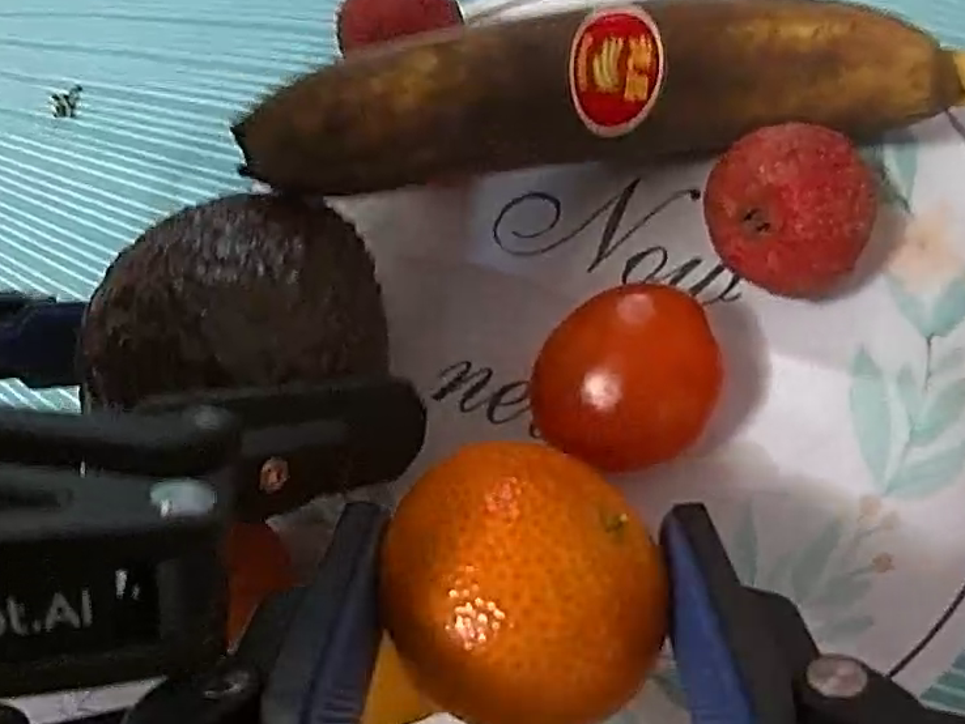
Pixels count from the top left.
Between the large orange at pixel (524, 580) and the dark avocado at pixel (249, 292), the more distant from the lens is the dark avocado.
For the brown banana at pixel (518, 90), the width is 32 millimeters.
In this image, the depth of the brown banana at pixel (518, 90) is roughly 148 millimeters.
